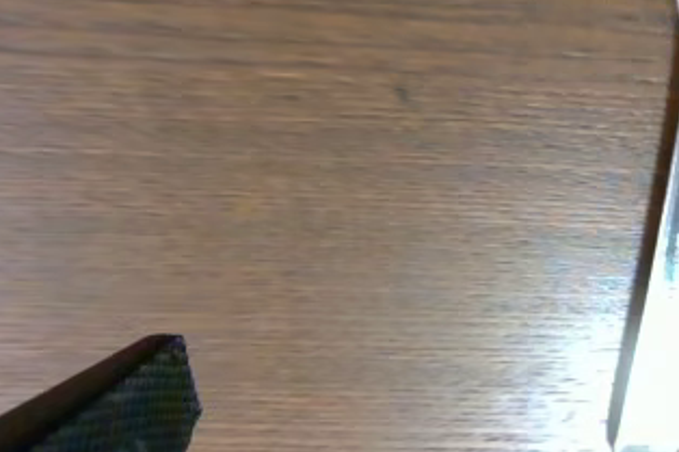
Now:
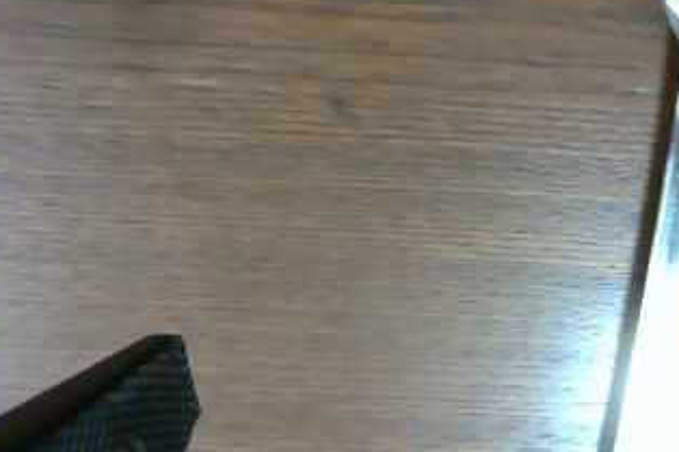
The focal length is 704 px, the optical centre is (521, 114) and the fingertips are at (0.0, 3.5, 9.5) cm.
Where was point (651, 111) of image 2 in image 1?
[662, 96]
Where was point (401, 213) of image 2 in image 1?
[452, 185]
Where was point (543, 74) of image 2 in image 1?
[574, 66]
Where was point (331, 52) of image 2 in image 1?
[399, 49]
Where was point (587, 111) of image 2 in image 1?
[609, 97]
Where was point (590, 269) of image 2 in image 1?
[610, 231]
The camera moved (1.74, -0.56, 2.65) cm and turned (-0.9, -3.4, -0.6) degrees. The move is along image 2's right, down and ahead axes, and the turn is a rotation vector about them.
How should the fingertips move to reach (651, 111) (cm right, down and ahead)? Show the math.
In image 1: (662, 96)
Lens distortion: small
Without the rotation = (662, 96) rotated by (0.9, 3.4, 0.6) degrees = (706, 86)
Shift in x = 706 − 651 = 55 px
Pixels from centre = 706 − 521 = 185 px
Depth = (focal length × move right − pixels from centre × move ahead) ÷ shift = (704 × 1.74 − 185 × 2.65) ÷ 55 = (1224.96 − 490.25) ÷ 55 = 734.71 ÷ 55 = 13.4 cm
Right of the camera = (x − centre x) × depth ÷ focal length = (651 − 521) × 13.4 ÷ 704 = 2.5 cm
Down from the camera = (y − centre y) × depth ÷ focal length = (111 − 114) × 13.4 ÷ 704 = -0.1 cm
Offset = (right, down, depth) − fingertips = (2.5, -0.1, 13.4) − (0.0, 3.5, 9.5) = (2.5, -3.6, 3.9) cm
Between the fingers? no
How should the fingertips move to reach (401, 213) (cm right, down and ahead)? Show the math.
In image 1: (452, 185)
Lens distortion: small
Without the rotation = (452, 185) rotated by (0.9, 3.4, 0.6) degrees = (493, 173)
Shift in x = 493 − 401 = 92 px
Pixels from centre = 493 − 521 = -28 px
Depth = (focal length × move right − pixels from centre × move ahead) ÷ shift = (704 × 1.74 − (-28) × 2.65) ÷ 92 = (1224.96 − (-74.2)) ÷ 92 = 1299.16 ÷ 92 = 14.1 cm
Right of the camera = (x − centre x) × depth ÷ focal length = (401 − 521) × 14.1 ÷ 704 = -2.4 cm
Down from the camera = (y − centre y) × depth ÷ focal length = (213 − 114) × 14.1 ÷ 704 = 2.0 cm
Offset = (right, down, depth) − fingertips = (-2.4, 2.0, 14.1) − (0.0, 3.5, 9.5) = (-2.4, -1.5, 4.6) cm
Between the fingers? no
